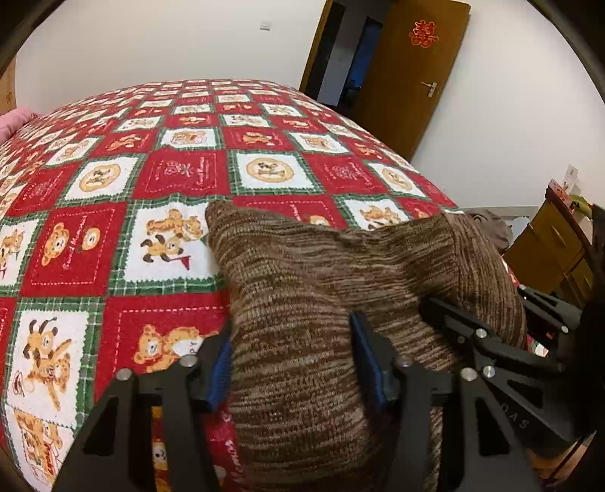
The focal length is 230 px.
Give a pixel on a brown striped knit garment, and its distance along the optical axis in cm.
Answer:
(303, 287), 9.2 cm

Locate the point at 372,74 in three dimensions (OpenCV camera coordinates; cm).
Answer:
(83.0, -196.7, 180.2)

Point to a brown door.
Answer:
(413, 72)

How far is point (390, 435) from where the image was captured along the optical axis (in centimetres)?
4.5

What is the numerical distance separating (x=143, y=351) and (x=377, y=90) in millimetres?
2672

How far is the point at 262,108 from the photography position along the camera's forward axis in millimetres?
425

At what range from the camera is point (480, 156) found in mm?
1216

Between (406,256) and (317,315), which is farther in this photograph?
(406,256)

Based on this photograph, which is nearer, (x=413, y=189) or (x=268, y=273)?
(x=268, y=273)

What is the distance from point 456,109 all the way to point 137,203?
2.196 meters

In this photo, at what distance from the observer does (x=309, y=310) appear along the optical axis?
0.283 ft

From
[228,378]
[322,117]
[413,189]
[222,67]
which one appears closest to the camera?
[228,378]

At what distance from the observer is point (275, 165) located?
0.249 m

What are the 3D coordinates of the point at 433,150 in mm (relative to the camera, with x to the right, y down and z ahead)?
(1226, -952, 1626)

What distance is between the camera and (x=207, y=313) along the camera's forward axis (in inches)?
4.84

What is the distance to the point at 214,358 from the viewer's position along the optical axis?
7.4 cm

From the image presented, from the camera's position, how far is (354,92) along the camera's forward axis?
10.348 feet

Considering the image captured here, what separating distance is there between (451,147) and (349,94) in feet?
8.741

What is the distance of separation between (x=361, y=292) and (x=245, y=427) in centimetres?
8.6
